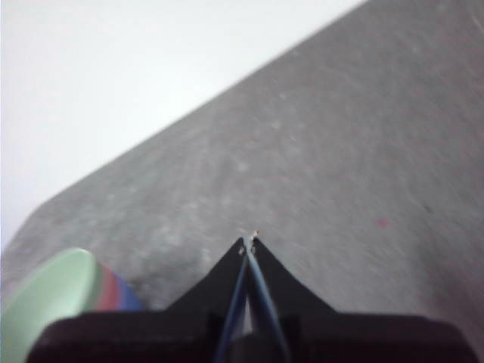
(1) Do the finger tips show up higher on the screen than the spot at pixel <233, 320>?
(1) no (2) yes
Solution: (2)
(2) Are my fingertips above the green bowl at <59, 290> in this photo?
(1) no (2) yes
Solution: (2)
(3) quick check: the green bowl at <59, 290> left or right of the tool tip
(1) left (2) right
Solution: (1)
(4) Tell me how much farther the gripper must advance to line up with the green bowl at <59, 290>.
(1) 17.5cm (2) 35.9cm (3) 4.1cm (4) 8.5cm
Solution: (1)
